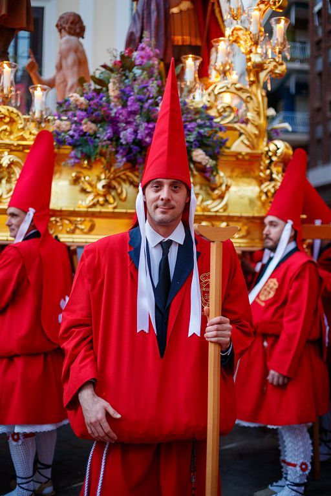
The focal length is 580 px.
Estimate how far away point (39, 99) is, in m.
5.02
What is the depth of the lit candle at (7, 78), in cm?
507.0
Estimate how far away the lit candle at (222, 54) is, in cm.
538.3
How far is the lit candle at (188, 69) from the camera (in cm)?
532.4
